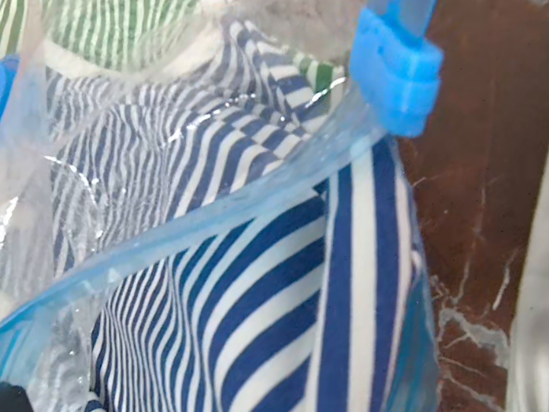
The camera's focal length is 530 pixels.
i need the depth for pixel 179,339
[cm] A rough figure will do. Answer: 17 cm
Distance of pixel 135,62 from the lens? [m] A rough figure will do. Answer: 0.25 m
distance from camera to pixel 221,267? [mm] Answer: 136 mm
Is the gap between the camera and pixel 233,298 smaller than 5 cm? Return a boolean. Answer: false
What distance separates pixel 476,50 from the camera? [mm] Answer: 192 mm
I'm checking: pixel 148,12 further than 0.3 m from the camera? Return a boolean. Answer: false
